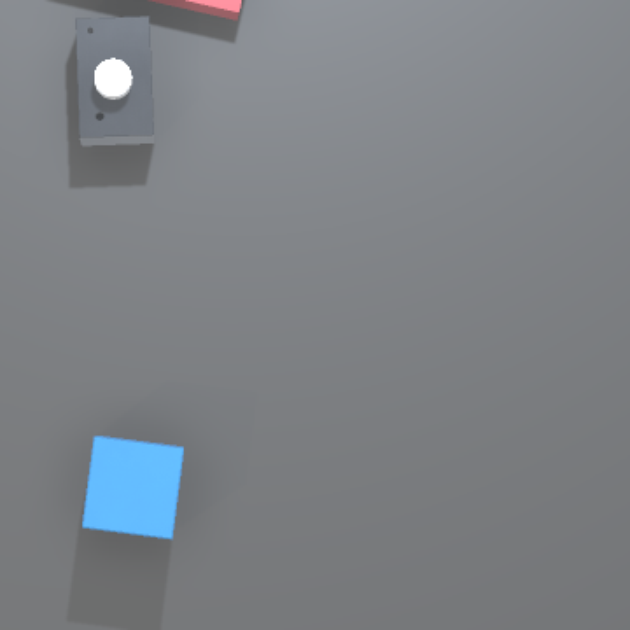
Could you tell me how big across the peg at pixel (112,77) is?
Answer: Approximately 24 millimeters.
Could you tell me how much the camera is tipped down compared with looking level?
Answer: Approximately 84 deg.
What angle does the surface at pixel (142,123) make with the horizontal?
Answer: Approximately 0 deg.
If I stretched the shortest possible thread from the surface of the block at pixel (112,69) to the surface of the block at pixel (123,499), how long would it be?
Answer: Approximately 195 millimeters.
